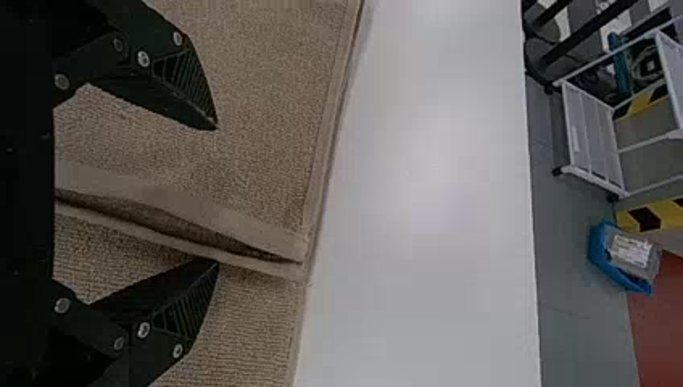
**How much farther from the viewer is the hem @ [184, 205] than the spot at pixel [49, 139] in mm? Number only.**
91

**Next, the distance between the hem @ [184, 205] and the spot at pixel [447, 94]. [mm] Number only.**
251

**camera to the spot at pixel [91, 97] distance pls
[mm] Number only.**
189

**Distance of the spot at pixel [161, 210] from camera < 380 mm? (yes/no)**
yes

**What distance separates the spot at pixel [368, 236] from the camera in mm? Number only.**
247

**How far is the spot at pixel [511, 200] from the spot at pixel [91, 97] in mm? Number only.**
321

**Find the distance between the spot at pixel [447, 94] and the camera. [mm] Number only.**
329

